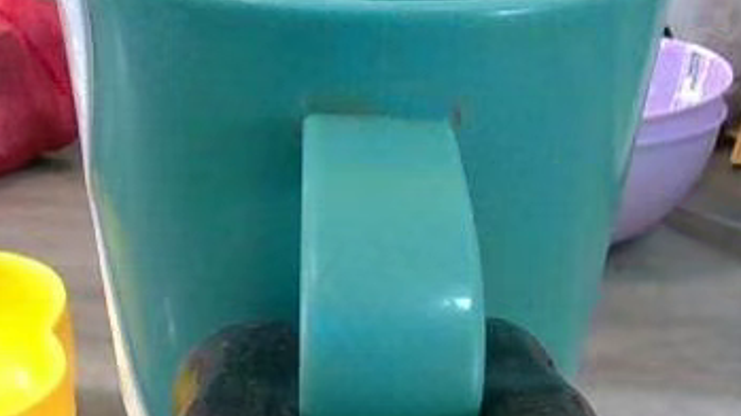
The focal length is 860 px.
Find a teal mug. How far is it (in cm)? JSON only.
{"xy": [368, 119], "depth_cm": 9.0}
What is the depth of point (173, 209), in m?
0.11
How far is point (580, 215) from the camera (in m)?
0.11
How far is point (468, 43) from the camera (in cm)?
8.7
